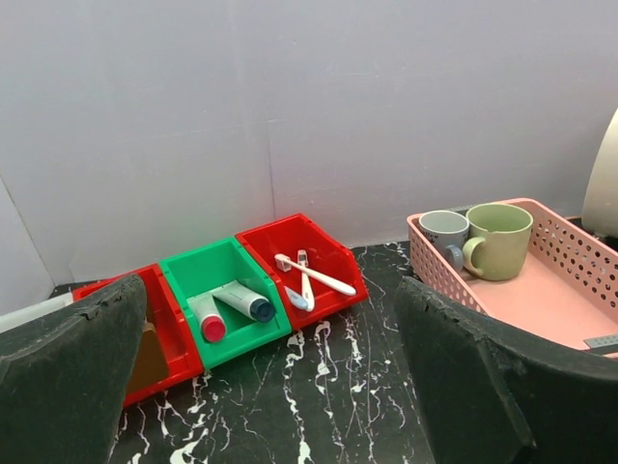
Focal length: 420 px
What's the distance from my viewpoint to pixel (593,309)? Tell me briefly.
Maybe 57.4 centimeters.
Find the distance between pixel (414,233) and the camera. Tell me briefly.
The camera is 63.4 centimeters from pixel (414,233).
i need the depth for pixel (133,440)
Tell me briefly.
The camera is 43.8 centimeters from pixel (133,440).
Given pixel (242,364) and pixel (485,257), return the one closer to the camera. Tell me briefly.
Pixel (242,364), by the look of it.
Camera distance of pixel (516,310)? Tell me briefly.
It's about 58.1 centimeters away.
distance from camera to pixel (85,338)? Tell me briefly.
About 9.7 centimeters from the camera.
